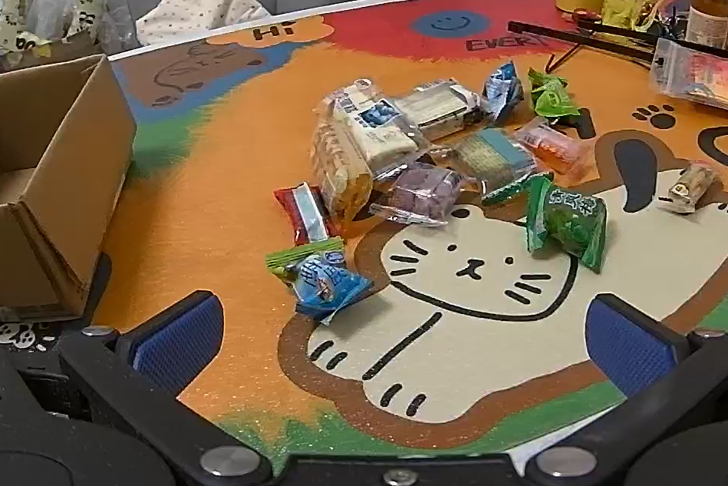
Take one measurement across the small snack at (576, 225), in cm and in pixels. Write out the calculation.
Actual span ≈ 5.2 cm
Endpoints: (528, 210), (605, 235)
Apparent span = √((605 − 528)² + (235 − 210)²) = 81 px
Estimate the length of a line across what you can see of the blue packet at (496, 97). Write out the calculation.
Actual span ≈ 4.4 cm
Endpoints: (484, 111), (517, 73)
Apparent span = √((517 − 484)² + (111 − 73)²) = 50 px
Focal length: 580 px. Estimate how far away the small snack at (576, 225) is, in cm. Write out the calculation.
Depth = focal length × actual span ÷ apparent span = 580 × 5.2 ÷ 81 = 37.2 cm
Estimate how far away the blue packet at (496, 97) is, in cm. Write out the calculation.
Depth = focal length × actual span ÷ apparent span = 580 × 4.4 ÷ 50 = 51.0 cm
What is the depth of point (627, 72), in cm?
56.1
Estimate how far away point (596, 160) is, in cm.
44.0
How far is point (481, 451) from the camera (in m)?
0.251
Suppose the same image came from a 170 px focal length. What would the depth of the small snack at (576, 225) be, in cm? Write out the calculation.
Depth = focal length × actual span ÷ apparent span = 170 × 5.2 ÷ 81 = 10.9 cm
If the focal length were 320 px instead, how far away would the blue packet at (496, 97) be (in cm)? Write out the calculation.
Depth = focal length × actual span ÷ apparent span = 320 × 4.4 ÷ 50 = 28.2 cm
